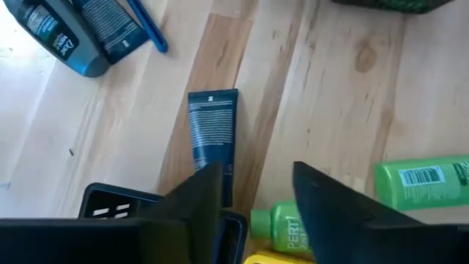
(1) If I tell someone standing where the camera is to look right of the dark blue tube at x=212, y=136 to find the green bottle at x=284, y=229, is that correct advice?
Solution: Yes.
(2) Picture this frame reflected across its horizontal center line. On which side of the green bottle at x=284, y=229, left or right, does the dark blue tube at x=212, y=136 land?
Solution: Left.
